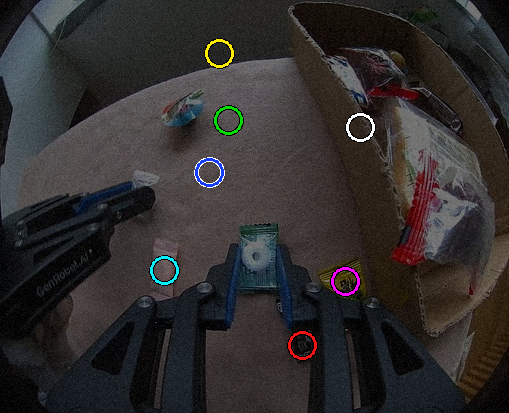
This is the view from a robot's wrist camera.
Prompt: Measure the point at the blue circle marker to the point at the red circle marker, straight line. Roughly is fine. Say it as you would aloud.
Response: One hundred thirty-eight millimetres.

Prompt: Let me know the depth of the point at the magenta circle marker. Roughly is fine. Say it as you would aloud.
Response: One hundred eight millimetres.

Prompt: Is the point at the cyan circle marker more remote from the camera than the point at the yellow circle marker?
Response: No.

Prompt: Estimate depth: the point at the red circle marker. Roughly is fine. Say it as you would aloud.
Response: Ninety-nine millimetres.

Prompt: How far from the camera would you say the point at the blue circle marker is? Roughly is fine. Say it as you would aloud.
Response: One hundred forty-one millimetres.

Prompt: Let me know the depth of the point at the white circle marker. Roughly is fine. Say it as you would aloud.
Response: Seventy-six millimetres.

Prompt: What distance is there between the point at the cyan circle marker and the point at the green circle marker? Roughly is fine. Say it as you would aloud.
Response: One hundred twenty-eight millimetres.

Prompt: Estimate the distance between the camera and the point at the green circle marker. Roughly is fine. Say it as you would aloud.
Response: One hundred fifty millimetres.

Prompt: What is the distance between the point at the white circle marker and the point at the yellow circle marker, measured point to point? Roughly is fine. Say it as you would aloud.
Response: Six hundred fifty-five millimetres.

